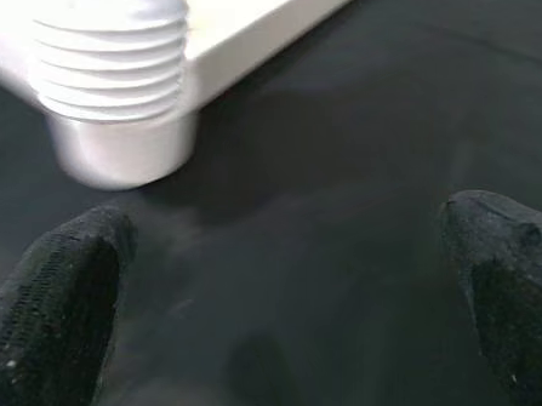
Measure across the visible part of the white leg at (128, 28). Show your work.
Physical size ~ 4.7 cm
Edge pixels: (34, 33), (185, 25)
Size in pixels = sqrt((185 - 34)**2 + (33 - 25)**2) = 151 px
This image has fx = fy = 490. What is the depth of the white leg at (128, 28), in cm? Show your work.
Distance from the camera = focal length * physical size / size in pixels = 490 * 4.7 / 151 = 15.3 cm
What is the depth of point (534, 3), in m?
0.476
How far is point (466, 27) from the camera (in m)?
0.424
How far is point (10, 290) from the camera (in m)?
0.070
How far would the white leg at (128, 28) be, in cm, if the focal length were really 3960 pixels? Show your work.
Distance from the camera = focal length * physical size / size in pixels = 3960 * 4.7 / 151 = 123.3 cm
